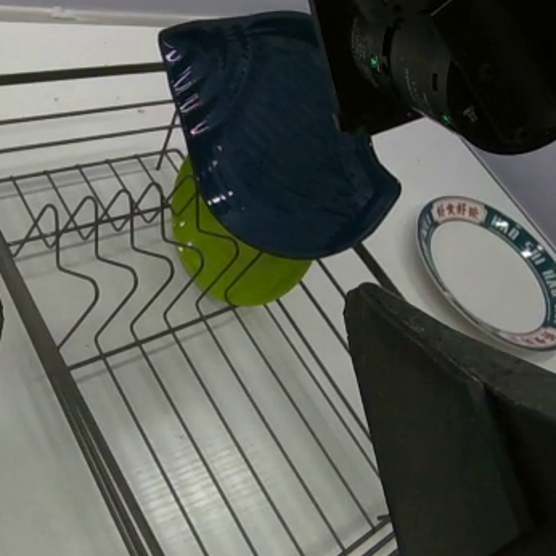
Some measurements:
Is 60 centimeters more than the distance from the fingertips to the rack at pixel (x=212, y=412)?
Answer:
Yep.
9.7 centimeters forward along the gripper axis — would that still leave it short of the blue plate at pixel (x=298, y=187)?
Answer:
Yep.
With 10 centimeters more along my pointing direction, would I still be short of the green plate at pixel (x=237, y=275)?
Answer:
Yep.
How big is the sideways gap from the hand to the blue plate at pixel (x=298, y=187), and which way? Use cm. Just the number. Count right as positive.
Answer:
7.2
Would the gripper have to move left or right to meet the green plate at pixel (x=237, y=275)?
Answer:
right
